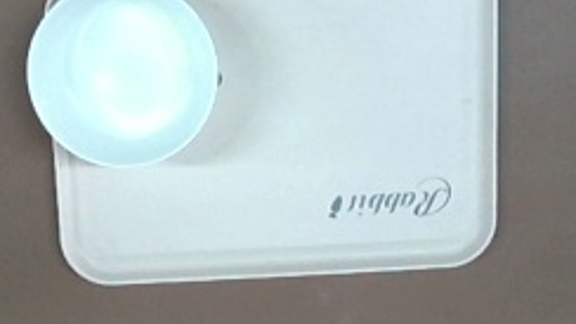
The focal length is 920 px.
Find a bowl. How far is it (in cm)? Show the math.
Position in the image: (119, 55)
Opposite edges: (27, 73), (216, 73)
Size in pixels = 216 - 27 = 189 px
Physical size: about 12.1 cm
Depth = focal length * physical size / size in pixels = 920 * 12.1 / 189 = 58.9 cm
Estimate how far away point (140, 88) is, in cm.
61.0
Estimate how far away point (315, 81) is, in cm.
63.2
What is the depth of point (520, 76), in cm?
63.6
